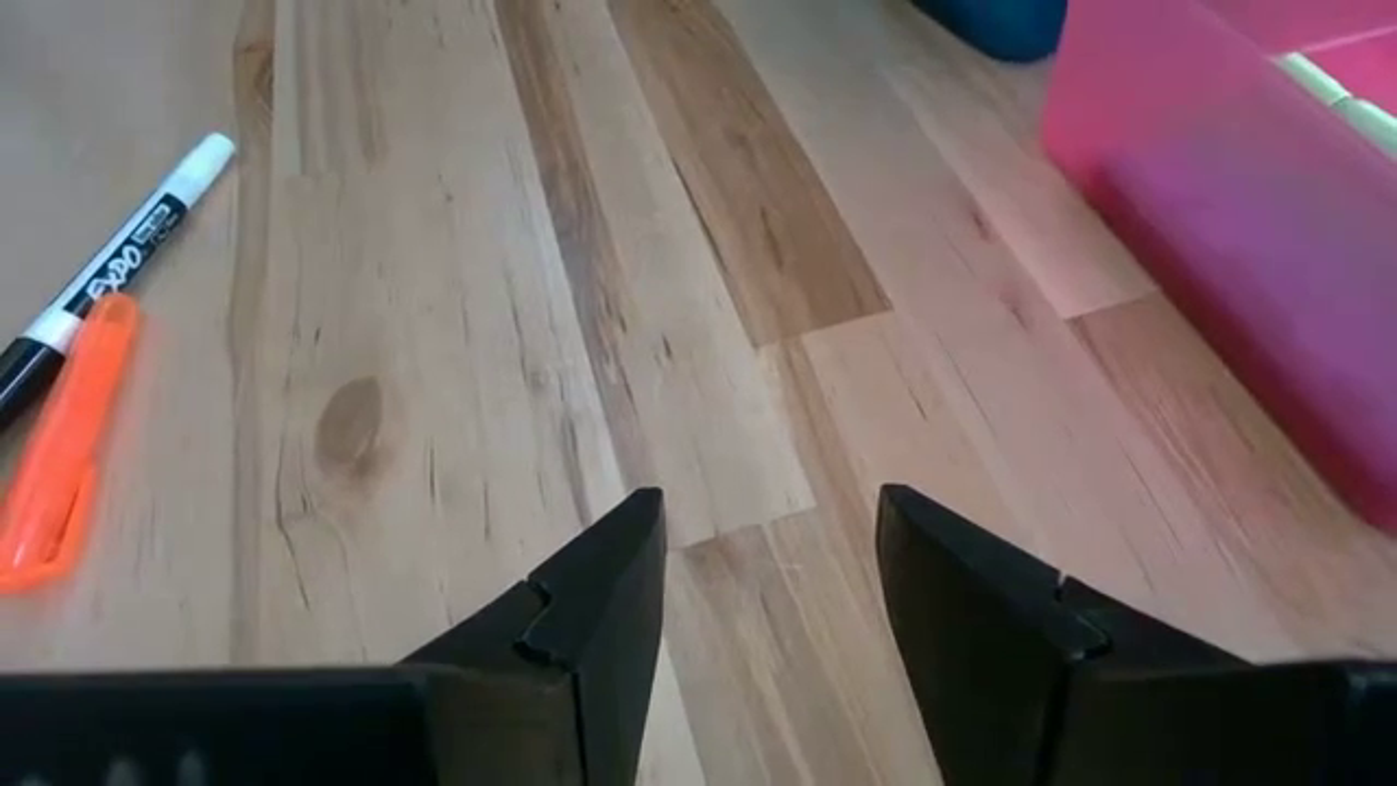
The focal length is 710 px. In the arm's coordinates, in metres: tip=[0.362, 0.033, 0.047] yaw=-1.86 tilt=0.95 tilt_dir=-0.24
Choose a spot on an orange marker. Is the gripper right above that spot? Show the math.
Orange marker: at (46, 509)
Spot straight below the gripper: (781, 620)
Offset right in the image ≈ -0.174 m
Offset up in the image ≈ 0.024 m
Image right, in the arm's axes = (cos(yaw), sin(yaw)) = (cos(-1.86), sin(-1.86)) = (-0.285, -0.958)
Image up, in the arm's axes = (-sin(yaw), cos(yaw)) = (0.958, -0.285)
Move = offset right × image right + offset up × image up = -0.174 × (-0.285, -0.958) + 0.024 × (0.958, -0.285) = (0.073, 0.160) m
Target = tip + move = (0.362, 0.033) + (0.073, 0.160) = (0.435, 0.193) m
Distance to move = √(0.073² + 0.160²) = 0.176 m
Lined up (within 0.02 m)? 0.176 ≥ 0.02, so no
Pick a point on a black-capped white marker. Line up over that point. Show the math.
Black-capped white marker: at (31, 359)
Spot straight below the gripper: (781, 620)
Offset right in the image ≈ -0.197 m
Offset up in the image ≈ 0.067 m
Image right, in the arm's axes = (cos(yaw), sin(yaw)) = (cos(-1.86), sin(-1.86)) = (-0.285, -0.958)
Image up, in the arm's axes = (-sin(yaw), cos(yaw)) = (0.958, -0.285)
Move = offset right × image right + offset up × image up = -0.197 × (-0.285, -0.958) + 0.067 × (0.958, -0.285) = (0.120, 0.170) m
Target = tip + move = (0.362, 0.033) + (0.120, 0.170) = (0.482, 0.203) m
Distance to move = √(0.120² + 0.170²) = 0.208 m
Lined up before moving (within 0.02 m)? 0.208 ≥ 0.02, so no
